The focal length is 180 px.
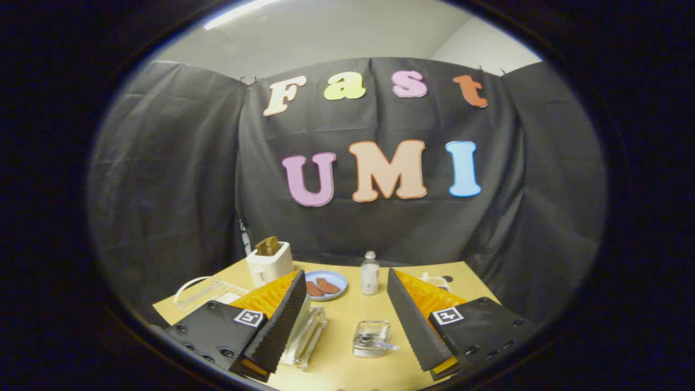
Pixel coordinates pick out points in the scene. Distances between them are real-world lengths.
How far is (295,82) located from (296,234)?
1.075 meters

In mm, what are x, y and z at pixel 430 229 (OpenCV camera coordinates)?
(370, 147, 788)

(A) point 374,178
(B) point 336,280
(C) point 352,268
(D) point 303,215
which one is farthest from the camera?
(D) point 303,215

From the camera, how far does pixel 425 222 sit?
79.7 centimetres

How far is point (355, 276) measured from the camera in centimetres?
67.7

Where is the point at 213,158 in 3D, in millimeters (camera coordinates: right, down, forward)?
(-810, -296, 766)

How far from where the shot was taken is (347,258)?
94.6 cm

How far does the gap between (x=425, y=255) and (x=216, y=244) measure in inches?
45.49

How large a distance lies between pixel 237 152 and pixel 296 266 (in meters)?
0.875

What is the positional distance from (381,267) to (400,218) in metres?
0.286

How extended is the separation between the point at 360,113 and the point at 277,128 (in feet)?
1.589

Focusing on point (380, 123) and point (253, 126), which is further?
point (253, 126)

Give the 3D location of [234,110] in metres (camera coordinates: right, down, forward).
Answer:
(-0.787, -0.701, 0.822)

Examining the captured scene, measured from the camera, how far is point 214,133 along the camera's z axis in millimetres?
734

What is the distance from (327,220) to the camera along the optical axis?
0.933m

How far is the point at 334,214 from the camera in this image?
0.918 meters

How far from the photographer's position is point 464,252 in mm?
735

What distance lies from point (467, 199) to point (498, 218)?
214 millimetres

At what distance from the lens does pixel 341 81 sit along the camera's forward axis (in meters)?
0.777

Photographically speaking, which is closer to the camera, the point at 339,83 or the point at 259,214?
the point at 339,83

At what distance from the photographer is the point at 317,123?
2.751 ft

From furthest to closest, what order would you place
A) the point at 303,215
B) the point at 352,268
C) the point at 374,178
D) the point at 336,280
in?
1. the point at 303,215
2. the point at 374,178
3. the point at 352,268
4. the point at 336,280
